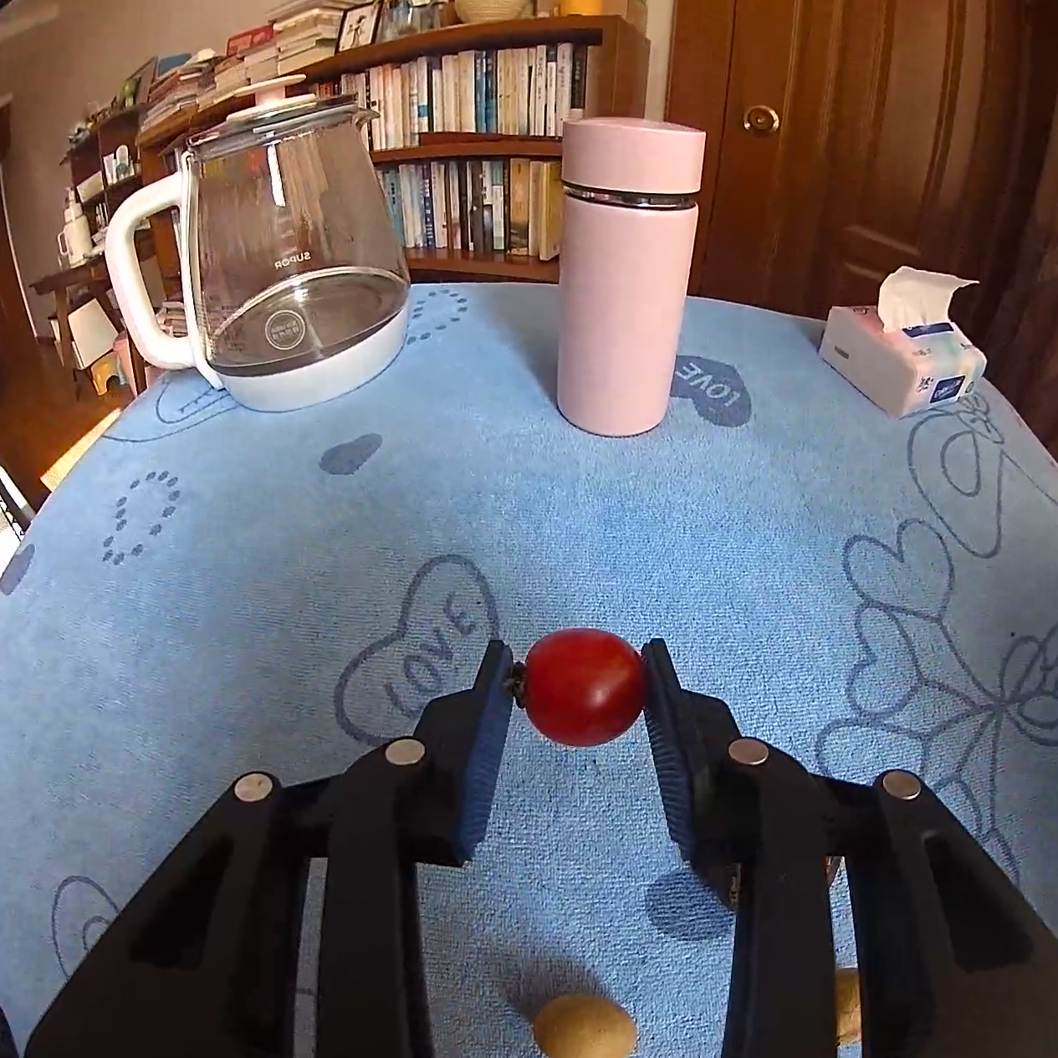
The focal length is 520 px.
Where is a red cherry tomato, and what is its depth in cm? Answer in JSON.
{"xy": [584, 687], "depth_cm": 10.9}
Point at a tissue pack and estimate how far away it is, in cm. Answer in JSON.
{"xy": [904, 356], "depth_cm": 29.0}
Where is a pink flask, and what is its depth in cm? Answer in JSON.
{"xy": [628, 277], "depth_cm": 21.4}
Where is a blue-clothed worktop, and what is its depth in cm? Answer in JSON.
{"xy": [624, 540], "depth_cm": 22.4}
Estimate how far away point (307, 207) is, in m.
0.228
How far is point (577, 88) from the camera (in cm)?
71.3
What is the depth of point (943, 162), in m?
0.664
